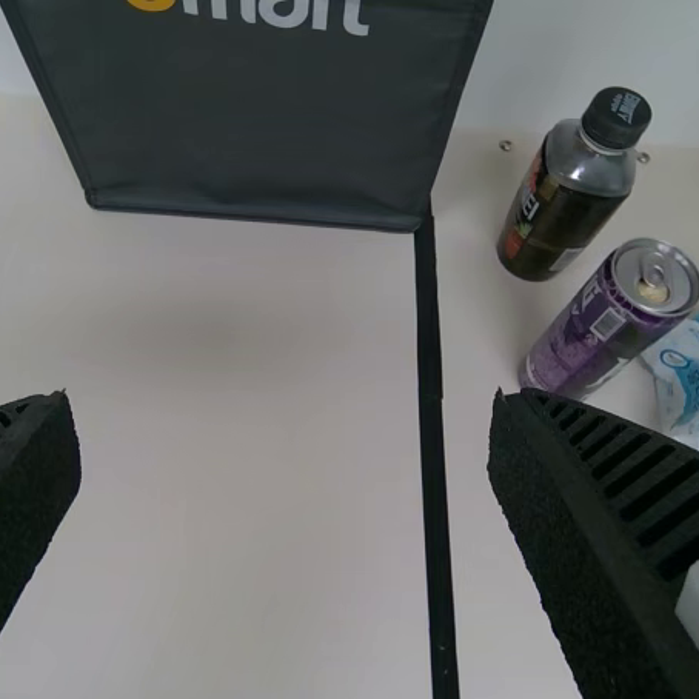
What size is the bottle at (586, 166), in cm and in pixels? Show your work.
Physical size ~ 16.2 cm
Edges: (530, 279), (625, 89)
Size in the image = sqrt((625 - 530)**2 + (279 - 89)**2) = 212 px
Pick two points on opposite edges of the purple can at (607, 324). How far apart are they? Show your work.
Physical size ~ 5.3 cm
Edges: (577, 294), (638, 355)
Size in the image = sqrt((638 - 577)**2 + (355 - 294)**2) = 86 px
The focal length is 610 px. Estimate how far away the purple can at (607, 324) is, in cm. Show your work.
Depth = focal length * physical size / size in the image = 610 * 5.3 / 86 = 37.6 cm
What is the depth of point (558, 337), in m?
0.419
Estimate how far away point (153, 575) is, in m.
0.405
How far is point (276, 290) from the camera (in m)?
0.505
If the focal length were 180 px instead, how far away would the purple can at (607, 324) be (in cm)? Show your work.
Depth = focal length * physical size / size in the image = 180 * 5.3 / 86 = 11.1 cm
